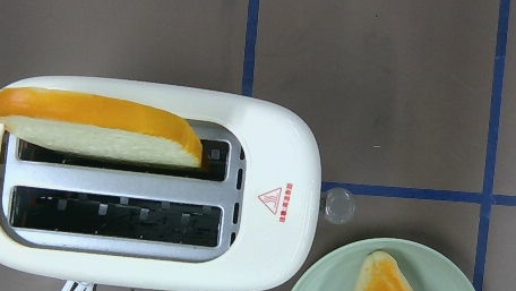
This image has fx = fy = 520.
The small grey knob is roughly twenty-three millimetres across.
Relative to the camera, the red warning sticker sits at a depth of three hundred thirty-three millimetres.
